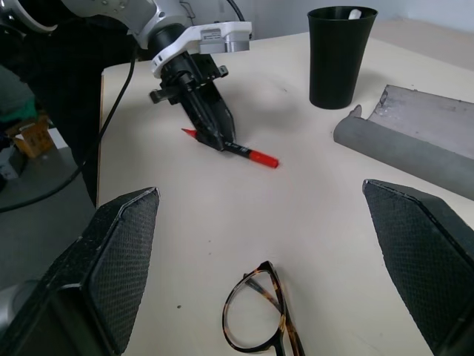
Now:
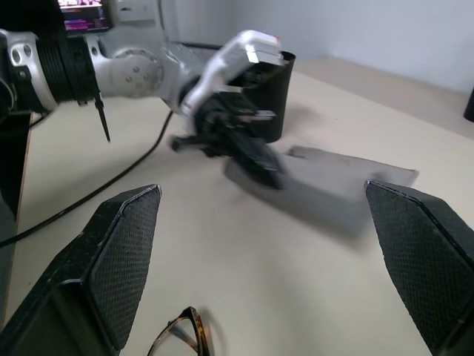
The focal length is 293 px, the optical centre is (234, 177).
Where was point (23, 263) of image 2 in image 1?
hidden
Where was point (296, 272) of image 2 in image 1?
[375, 238]
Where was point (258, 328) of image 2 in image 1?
[336, 288]
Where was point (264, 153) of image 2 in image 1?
moved
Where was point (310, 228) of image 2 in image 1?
hidden
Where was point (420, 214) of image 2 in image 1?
on the gripper
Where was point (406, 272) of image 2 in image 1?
on the gripper
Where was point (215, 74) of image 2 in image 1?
moved
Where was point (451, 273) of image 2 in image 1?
on the gripper
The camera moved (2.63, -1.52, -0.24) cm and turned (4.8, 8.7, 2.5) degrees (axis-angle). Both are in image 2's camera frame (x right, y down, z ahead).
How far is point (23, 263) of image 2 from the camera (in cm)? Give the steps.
Same point in image 1: hidden, so can't triangulate
Depth by eye ≈ 26.0 cm
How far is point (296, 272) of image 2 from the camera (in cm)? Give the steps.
Same point in image 1: (375, 238)
Lens distortion: small
With the camera's turn undone = (375, 238) rotated by (-4.8, -8.7, -2.5) degrees = (329, 255)
Shift in x = 329 - 296 = 33 px
Pixels from centre = 329 - 234 = 95 px
Depth = (focal length · move right - pixels from centre · move ahead) / shift = (293 · 2.63 - 95 · (-0.24)) / 33 = (770.59 - (-22.8)) / 33 = 793.39 / 33 = 24.0 cm
